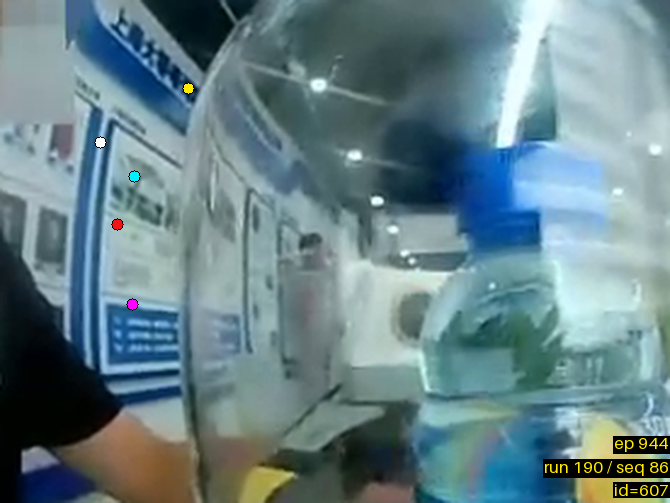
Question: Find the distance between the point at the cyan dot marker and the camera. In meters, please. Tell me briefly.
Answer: 2.3 metres or so.

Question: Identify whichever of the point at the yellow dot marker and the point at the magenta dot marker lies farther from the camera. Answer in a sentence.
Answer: The point at the yellow dot marker is the more distant one.

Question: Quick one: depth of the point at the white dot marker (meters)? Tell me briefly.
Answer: 2.0 metres, roughly.

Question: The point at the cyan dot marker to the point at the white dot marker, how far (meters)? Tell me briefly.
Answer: Looks like 0.3 metres.

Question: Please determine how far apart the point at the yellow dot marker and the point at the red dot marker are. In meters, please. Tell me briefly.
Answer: 1.0 metres or so.

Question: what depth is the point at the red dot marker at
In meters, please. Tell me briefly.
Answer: Somewhere near 2.1 metres.

